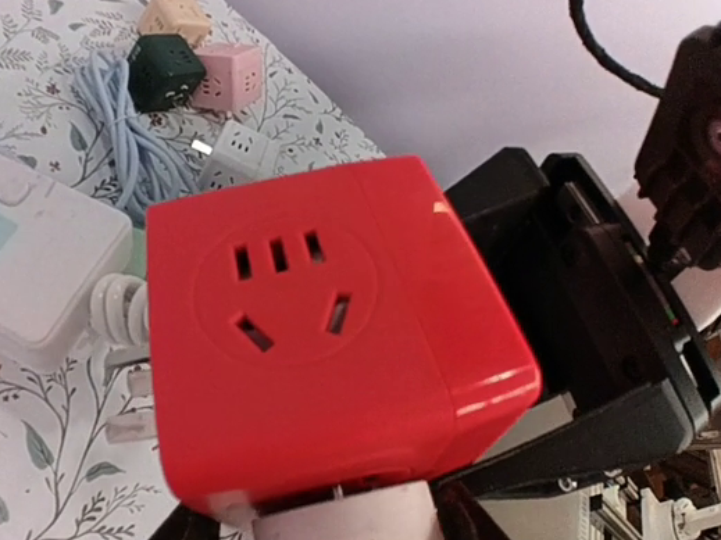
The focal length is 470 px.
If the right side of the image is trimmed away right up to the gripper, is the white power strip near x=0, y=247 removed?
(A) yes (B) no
B
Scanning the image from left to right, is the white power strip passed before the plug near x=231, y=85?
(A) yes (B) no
A
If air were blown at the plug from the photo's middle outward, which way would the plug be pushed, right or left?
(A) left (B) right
A
